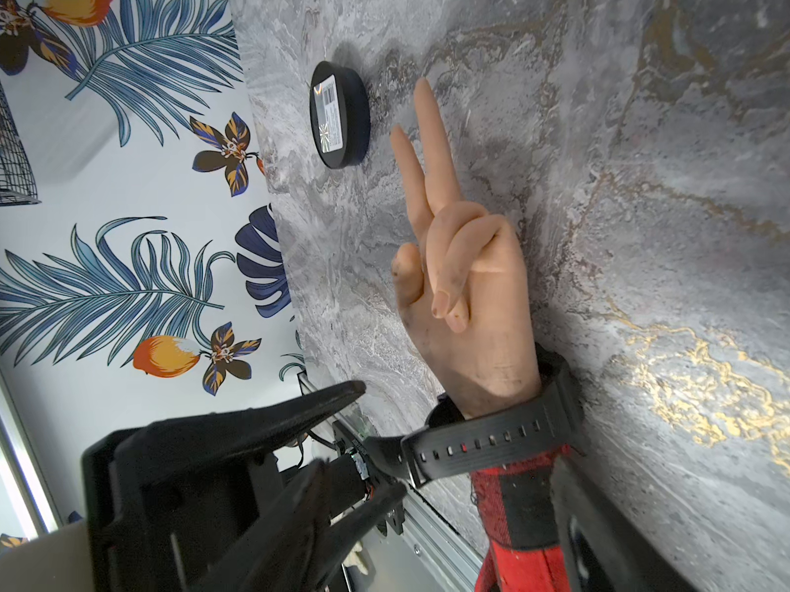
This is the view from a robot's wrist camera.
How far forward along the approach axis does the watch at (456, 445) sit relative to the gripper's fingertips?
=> Looks like 0.049 meters.
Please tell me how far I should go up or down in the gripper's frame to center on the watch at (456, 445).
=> Shift 0.046 meters down.
